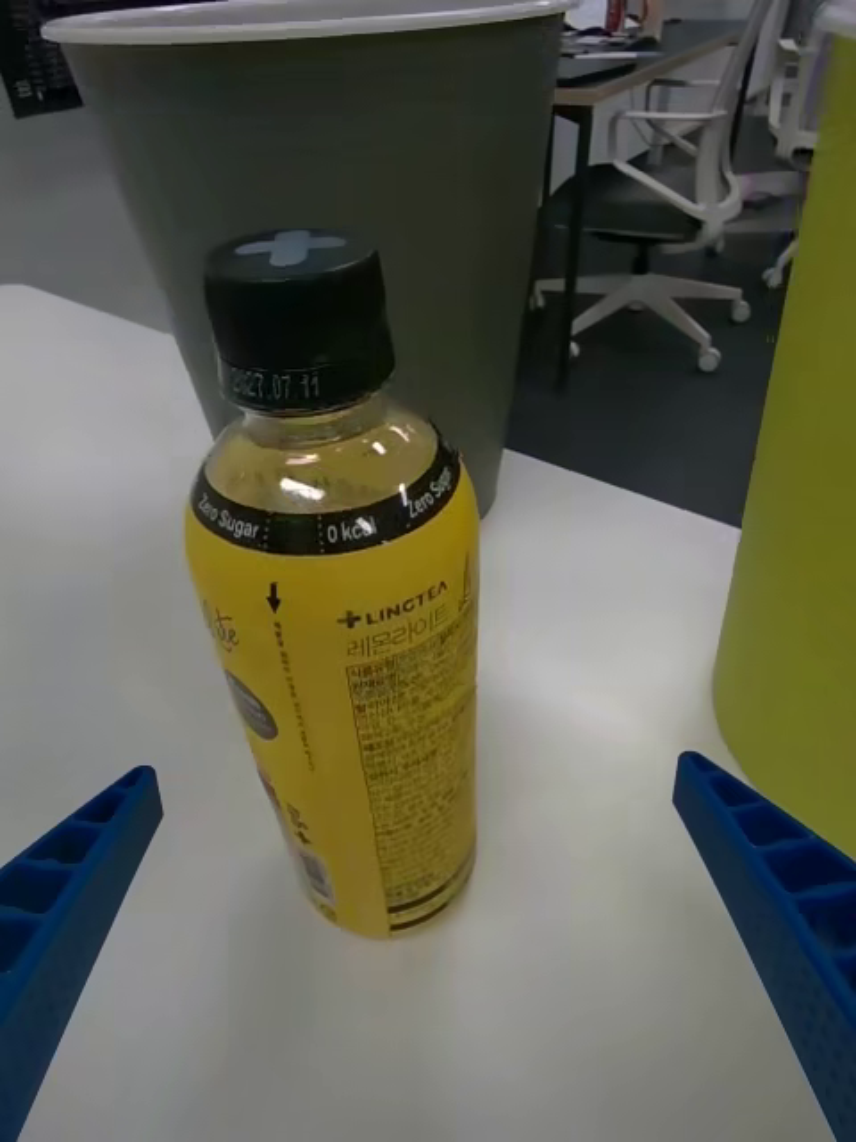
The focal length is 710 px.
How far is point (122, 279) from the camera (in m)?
1.682
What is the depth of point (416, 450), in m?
0.135
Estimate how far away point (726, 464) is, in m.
1.669
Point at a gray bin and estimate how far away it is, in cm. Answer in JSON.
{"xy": [444, 145], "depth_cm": 23.8}
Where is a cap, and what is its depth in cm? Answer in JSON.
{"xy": [277, 318], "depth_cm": 10.9}
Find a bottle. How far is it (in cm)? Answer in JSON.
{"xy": [334, 564], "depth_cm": 12.6}
